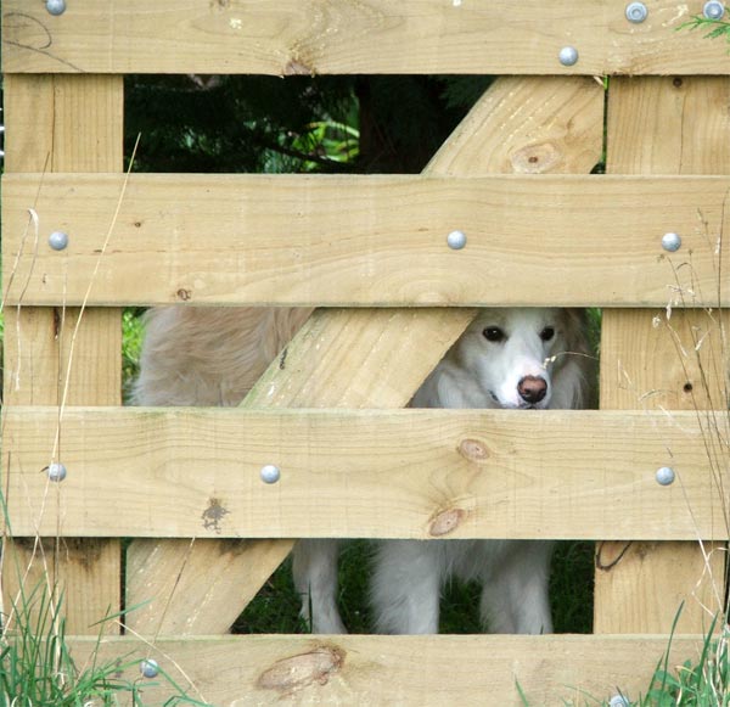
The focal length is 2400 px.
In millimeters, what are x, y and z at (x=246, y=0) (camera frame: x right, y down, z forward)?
(-233, -693, 4711)

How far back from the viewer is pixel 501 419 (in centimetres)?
493

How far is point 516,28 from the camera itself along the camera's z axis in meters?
4.77

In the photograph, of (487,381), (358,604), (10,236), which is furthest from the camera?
(358,604)

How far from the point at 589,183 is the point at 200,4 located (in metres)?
0.86

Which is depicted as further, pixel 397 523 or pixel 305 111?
pixel 305 111

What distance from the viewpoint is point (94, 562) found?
502 centimetres

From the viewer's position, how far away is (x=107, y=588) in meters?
5.04

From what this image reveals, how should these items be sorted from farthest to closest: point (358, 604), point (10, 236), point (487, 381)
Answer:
point (358, 604)
point (487, 381)
point (10, 236)

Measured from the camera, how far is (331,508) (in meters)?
4.93

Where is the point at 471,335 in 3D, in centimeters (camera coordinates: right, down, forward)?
(32, -5, 717)

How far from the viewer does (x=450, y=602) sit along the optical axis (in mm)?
8656

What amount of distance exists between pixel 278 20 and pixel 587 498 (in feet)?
3.86

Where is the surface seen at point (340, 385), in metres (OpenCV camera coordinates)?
(-0.05, 0.07, 4.97)

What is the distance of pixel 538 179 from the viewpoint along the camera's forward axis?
4.82 meters

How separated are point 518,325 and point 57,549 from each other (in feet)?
8.24

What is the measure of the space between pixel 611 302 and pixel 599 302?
27 millimetres

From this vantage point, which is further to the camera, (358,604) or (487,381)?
(358,604)

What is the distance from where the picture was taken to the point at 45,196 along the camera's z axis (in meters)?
4.72

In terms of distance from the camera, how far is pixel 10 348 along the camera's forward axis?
486cm

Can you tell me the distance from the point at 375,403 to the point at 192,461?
40 centimetres

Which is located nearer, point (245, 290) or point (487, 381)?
point (245, 290)

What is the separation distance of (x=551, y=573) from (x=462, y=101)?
260 centimetres
